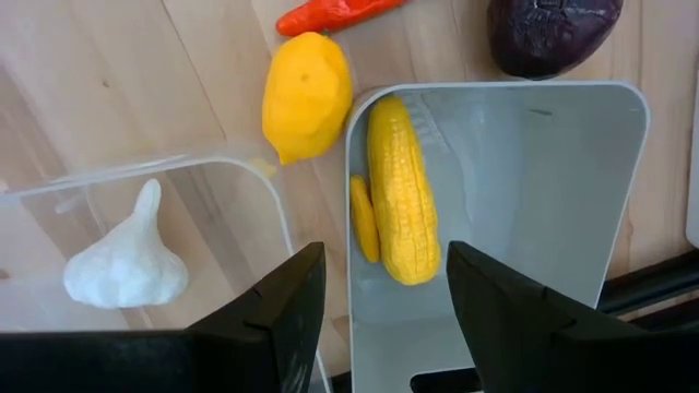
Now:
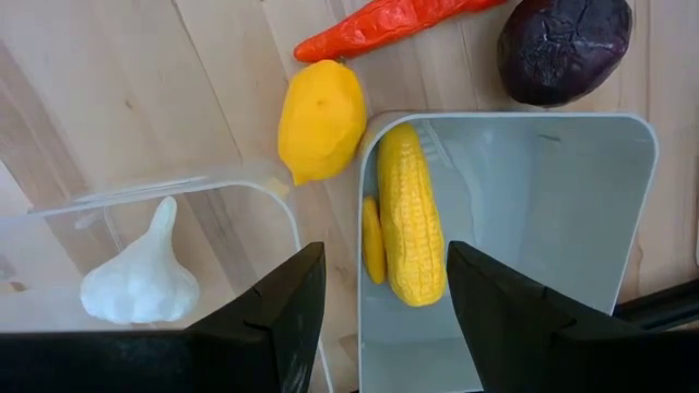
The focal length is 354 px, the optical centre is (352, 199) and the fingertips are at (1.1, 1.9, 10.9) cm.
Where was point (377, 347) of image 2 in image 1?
[370, 327]
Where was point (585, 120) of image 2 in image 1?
[576, 89]
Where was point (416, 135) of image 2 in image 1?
[405, 109]
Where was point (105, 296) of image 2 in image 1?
[89, 281]
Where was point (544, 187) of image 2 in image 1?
[534, 160]
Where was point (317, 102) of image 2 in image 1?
[301, 76]
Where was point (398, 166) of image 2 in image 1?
[389, 142]
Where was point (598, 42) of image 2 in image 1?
[589, 8]
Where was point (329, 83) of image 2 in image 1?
[313, 56]
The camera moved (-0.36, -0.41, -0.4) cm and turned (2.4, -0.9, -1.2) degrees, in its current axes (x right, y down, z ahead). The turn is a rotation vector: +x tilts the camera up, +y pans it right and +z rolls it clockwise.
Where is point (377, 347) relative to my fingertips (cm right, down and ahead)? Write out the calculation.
Same point in image 1: (370, 327)
Lens distortion: small
Without the rotation = (370, 327) rotated by (-2.4, 0.9, 1.2) degrees = (373, 345)
Parallax in x = 373 − 377 = -4 px, too small to triangulate
Estimated depth ≈ 27.3 cm
Right of the camera = (x − centre x) × depth ÷ focal length = (377 − 352) × 27.3 ÷ 354 = 1.9 cm
Down from the camera = (y − centre y) × depth ÷ focal length = (347 − 199) × 27.3 ÷ 354 = 11.4 cm
From the fingertips = (right, down, depth) − fingertips = (1.9, 11.4, 27.3) − (1.1, 1.9, 10.9) = (0.8, 9.5, 16.4) cm
Would the fingertips close on that exact spot? no
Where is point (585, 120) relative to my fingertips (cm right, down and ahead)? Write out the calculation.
Same point in image 1: (576, 89)
Lens distortion: small, but the parallax is too slight for a reliable depth
Estimated depth ≈ 16.5 cm
Right of the camera = (x − centre x) × depth ÷ focal length = (585 − 352) × 16.5 ÷ 354 = 10.9 cm
Down from the camera = (y − centre y) × depth ÷ focal length = (120 − 199) × 16.5 ÷ 354 = -3.7 cm
From the fingertips = (right, down, depth) − fingertips = (10.9, -3.7, 16.5) − (1.1, 1.9, 10.9) = (9.8, -5.6, 5.6) cm
Would the fingertips close on that exact spot? no
